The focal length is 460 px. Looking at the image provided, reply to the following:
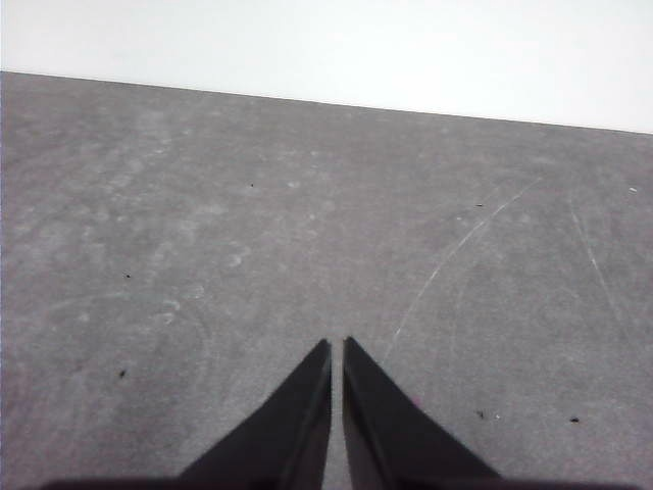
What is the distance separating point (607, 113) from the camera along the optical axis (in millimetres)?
680

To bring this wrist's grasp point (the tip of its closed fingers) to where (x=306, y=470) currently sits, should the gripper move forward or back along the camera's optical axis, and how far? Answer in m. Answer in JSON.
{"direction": "back", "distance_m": 0.039}

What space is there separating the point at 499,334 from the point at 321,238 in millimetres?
157

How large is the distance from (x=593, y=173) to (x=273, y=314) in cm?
45.2

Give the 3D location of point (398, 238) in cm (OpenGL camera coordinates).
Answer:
(5.5, 0.5, -39.4)

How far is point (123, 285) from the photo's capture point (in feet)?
1.024

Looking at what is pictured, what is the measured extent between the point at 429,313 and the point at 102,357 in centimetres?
20.4

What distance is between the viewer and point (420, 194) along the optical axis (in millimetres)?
467

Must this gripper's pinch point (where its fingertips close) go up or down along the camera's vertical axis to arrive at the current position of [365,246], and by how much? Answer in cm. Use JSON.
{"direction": "up", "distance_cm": 2.7}

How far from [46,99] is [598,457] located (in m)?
0.680

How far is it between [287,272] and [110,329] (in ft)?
0.400

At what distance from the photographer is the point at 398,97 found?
0.677 meters

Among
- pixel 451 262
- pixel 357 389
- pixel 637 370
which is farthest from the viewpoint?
pixel 451 262

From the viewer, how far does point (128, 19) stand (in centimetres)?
62.6

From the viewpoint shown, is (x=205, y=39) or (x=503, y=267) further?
(x=205, y=39)

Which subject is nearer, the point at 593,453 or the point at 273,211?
the point at 593,453

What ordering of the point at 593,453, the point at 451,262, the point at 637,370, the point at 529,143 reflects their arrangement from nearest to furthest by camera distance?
1. the point at 593,453
2. the point at 637,370
3. the point at 451,262
4. the point at 529,143

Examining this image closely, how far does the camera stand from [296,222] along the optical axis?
1.317 feet

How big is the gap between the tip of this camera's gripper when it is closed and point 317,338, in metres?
0.169

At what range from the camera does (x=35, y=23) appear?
0.632 m

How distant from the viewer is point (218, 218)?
393mm

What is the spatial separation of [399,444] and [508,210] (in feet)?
1.370

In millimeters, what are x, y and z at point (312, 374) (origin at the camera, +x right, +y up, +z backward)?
(-5, -28, -100)

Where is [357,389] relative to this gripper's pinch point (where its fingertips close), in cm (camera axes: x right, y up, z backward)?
(0.4, 0.0, 3.0)

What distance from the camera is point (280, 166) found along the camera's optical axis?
490 millimetres

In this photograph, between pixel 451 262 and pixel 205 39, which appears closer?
pixel 451 262

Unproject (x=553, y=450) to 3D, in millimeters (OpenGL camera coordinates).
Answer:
(112, -106, -237)
